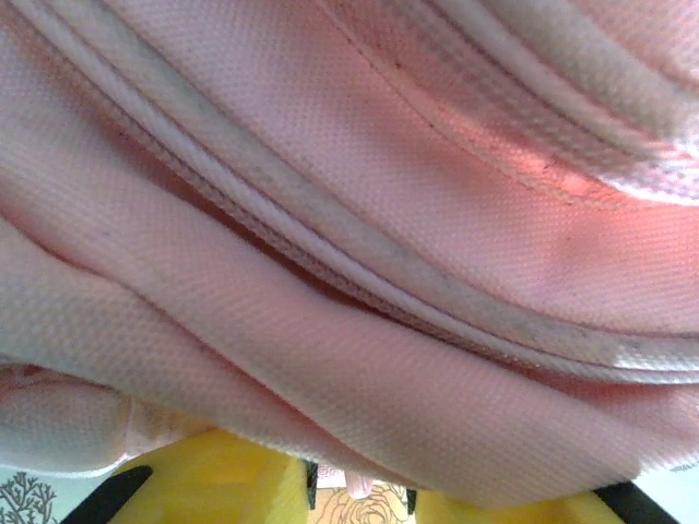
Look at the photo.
What is the depth value of the spot at pixel [584, 290]? A rough figure will do. Answer: Depth: 67 millimeters.
In this picture, how far from the camera is the spot at pixel [125, 332]? A rough figure will do. Answer: It's 61 millimeters away.
Estimate the camera's range to the spot at pixel [279, 297]. A rough figure will do. Answer: It's roughly 63 millimeters from the lens.
Tell me how far into the scene the spot at pixel [83, 386] sits, measured from the camera. A rough figure will do. Answer: Somewhere near 73 millimeters.
what depth is the spot at pixel [469, 236] at
A rough figure will do. Answer: I'd say 67 millimeters.
